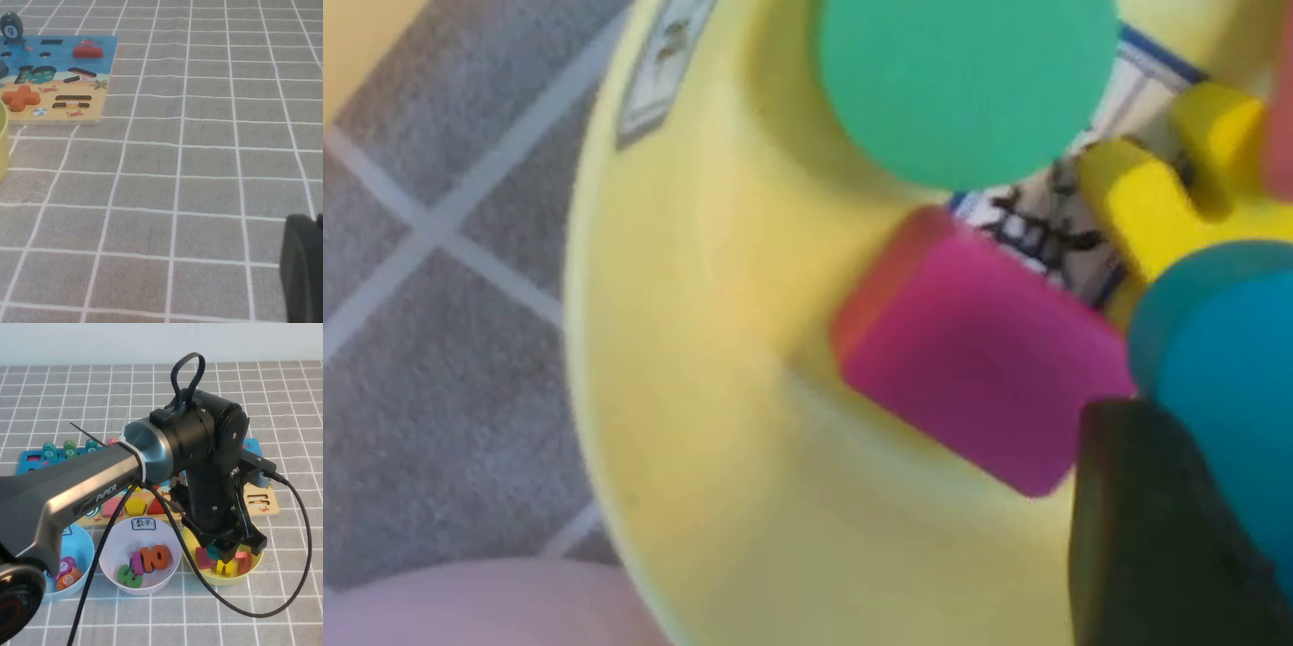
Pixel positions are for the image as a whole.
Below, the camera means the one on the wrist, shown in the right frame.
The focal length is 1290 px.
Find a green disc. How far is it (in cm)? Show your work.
Position in the image: (968, 30)
Edge pixels: (814, 36), (1120, 36)
Apparent span = 1120 - 814 = 306 px
Actual span ≈ 3.3 cm
Distance from the camera = focal length · actual span / apparent span = 1290 · 3.3 / 306 = 13.9 cm
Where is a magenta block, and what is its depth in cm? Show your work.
Position in the image: (980, 353)
Edge pixels: (927, 434), (1037, 275)
Apparent span = √((1037 - 927)² + (434 - 275)²) = 193 px
Actual span ≈ 2.3 cm
Distance from the camera = focal length · actual span / apparent span = 1290 · 2.3 / 193 = 15.4 cm
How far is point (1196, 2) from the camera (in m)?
0.156
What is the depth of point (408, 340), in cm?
15.5
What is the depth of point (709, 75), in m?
0.147
